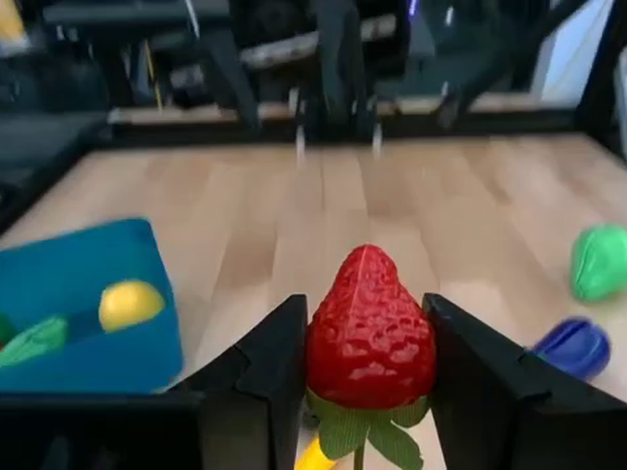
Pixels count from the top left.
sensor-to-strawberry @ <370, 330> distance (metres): 0.083
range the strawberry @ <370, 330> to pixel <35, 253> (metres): 0.313
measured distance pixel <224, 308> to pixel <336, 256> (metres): 0.111
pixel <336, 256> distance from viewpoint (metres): 0.385
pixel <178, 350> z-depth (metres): 0.273
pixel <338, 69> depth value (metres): 0.271
